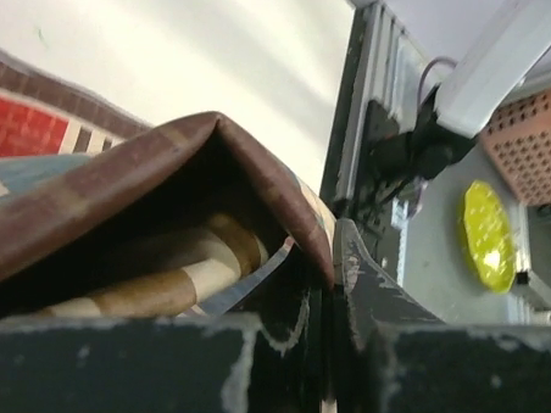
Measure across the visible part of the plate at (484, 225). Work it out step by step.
Physical span ≈ 19.0 cm
Edges: (470, 187), (505, 291)
Span in pixels = √((505 - 470)² + (291 - 187)²) = 110 px
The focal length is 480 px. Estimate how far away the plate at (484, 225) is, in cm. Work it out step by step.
Depth = focal length · physical span / span in pixels = 480 · 19.0 / 110 = 82.9 cm
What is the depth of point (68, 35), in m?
0.365
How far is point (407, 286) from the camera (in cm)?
62.9
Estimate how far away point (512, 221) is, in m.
0.971
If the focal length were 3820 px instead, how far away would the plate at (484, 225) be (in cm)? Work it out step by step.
Depth = focal length · physical span / span in pixels = 3820 · 19.0 / 110 = 659.8 cm
